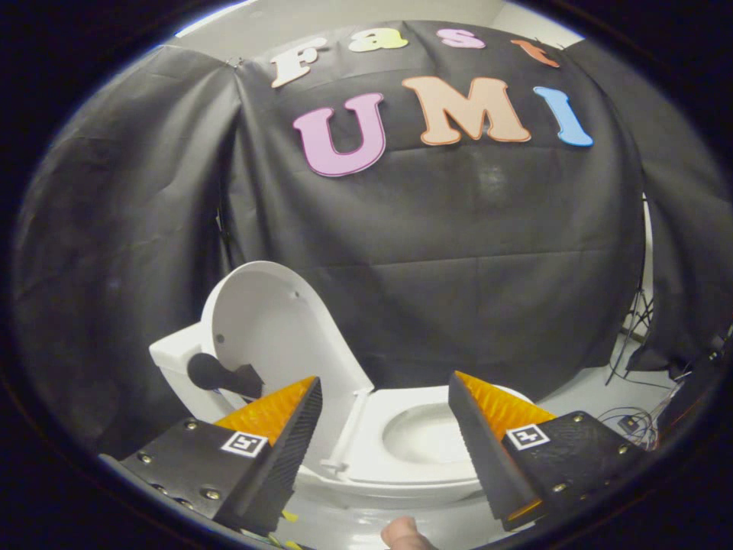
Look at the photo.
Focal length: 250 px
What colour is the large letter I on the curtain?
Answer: Light blue
As seen in the photo, which lies farther from the camera: the spot at (523, 317) or the white toilet located at (416, 446)?
Answer: spot at (523, 317)
Which lies at a shorter distance from the camera: the spot at (188, 315) or the pale floor located at (579, 389)?
Answer: spot at (188, 315)
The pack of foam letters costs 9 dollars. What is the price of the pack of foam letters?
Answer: The pack of foam letters costs 9 dollars.
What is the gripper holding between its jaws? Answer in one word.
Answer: Nothing
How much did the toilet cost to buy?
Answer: The photo can't tell us what the toilet cost.
